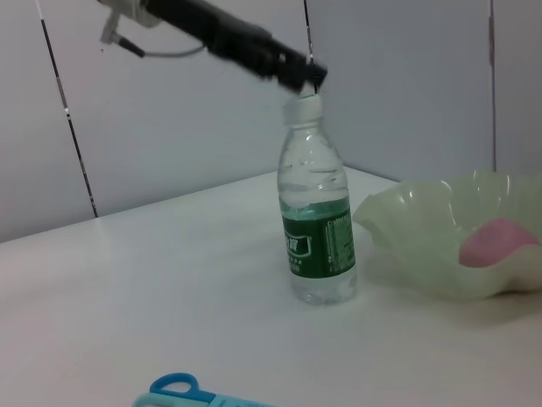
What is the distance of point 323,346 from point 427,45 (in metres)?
0.413

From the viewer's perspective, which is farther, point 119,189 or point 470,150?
point 119,189

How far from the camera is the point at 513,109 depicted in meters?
0.552

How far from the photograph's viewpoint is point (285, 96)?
3.002ft

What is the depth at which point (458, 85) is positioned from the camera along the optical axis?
61.6 centimetres

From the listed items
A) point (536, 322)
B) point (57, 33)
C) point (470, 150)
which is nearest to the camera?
point (536, 322)

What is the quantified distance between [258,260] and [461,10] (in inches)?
13.87

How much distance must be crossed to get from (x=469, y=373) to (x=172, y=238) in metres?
0.424

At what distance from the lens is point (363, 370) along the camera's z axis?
0.372 metres

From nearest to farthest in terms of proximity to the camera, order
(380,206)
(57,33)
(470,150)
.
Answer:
(380,206) → (470,150) → (57,33)

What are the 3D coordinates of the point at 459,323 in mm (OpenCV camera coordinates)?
(145, 92, 410)

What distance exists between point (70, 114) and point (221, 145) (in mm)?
238

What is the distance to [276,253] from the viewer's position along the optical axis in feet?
1.937

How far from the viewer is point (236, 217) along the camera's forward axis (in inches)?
28.66

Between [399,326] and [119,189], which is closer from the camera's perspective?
[399,326]

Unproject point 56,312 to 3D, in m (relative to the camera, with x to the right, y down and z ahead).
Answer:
(-0.212, 0.108, 0.531)

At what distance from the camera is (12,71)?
29.41 inches

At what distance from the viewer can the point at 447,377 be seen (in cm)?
35.3

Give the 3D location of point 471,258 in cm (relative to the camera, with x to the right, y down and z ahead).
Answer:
(16.7, 4.6, 44.2)

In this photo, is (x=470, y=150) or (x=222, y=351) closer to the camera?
(x=222, y=351)

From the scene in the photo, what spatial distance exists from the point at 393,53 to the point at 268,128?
0.277m

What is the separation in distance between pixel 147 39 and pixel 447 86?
0.445m

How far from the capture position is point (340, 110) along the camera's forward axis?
880 millimetres
